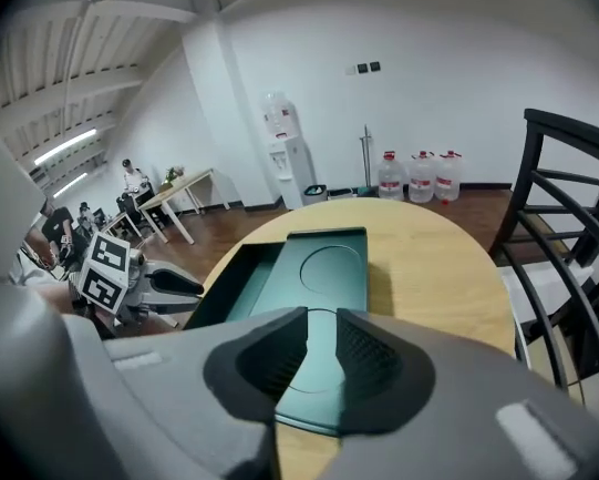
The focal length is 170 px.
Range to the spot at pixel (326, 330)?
Roughly 16.1 cm.
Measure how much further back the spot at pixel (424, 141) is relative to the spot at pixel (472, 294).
Roughly 95.9 cm.
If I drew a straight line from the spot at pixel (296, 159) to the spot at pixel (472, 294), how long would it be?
Roughly 159.7 cm.
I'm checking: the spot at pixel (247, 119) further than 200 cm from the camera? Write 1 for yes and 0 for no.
0
